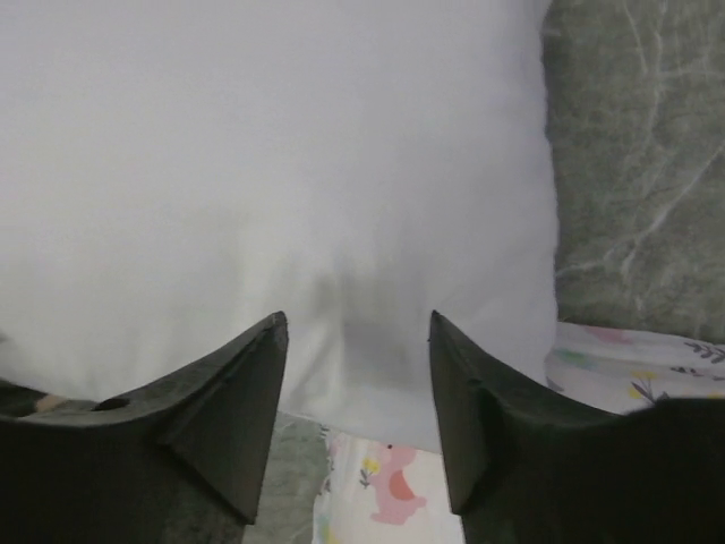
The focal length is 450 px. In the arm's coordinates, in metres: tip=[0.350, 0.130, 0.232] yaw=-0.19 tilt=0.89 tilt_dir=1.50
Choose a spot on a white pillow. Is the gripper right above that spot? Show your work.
White pillow: at (220, 163)
Going straight down, the gripper lands at: (369, 317)
Error right in the image: about -0.054 m
Error up in the image: about 0.059 m
Image right, in the arm's axes = (cos(yaw), sin(yaw)) = (cos(-0.19), sin(-0.19)) = (0.982, -0.189)
Image up, in the arm's axes = (-sin(yaw), cos(yaw)) = (0.189, 0.982)
Move = error right * image right + error up * image up = -0.054 * (0.982, -0.189) + 0.059 * (0.189, 0.982) = (-0.042, 0.068) m
Target = tip + move = (0.350, 0.130) + (-0.042, 0.068) = (0.308, 0.198) m
Length of the move = sqrt((-0.042)^2 + 0.068^2) = 0.080 m
Lined up (within 0.02 m)? 0.080 >= 0.02, so no
